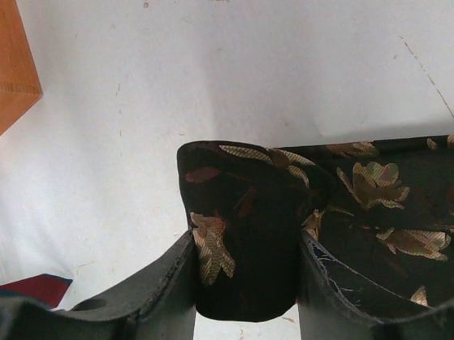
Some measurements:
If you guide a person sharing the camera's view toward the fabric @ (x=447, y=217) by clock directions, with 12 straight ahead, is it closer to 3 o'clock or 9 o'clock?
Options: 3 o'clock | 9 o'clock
3 o'clock
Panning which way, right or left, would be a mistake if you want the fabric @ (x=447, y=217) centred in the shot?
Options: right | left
left
